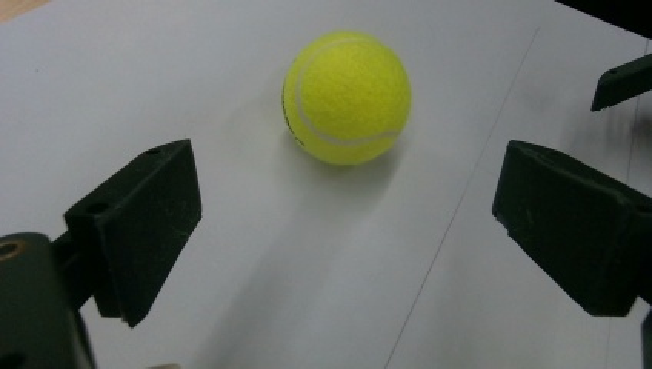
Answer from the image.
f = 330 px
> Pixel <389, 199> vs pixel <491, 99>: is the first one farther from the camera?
No.
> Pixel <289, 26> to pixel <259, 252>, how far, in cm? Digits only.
17.8
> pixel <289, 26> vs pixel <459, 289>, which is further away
pixel <289, 26>
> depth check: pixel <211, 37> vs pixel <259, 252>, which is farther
pixel <211, 37>
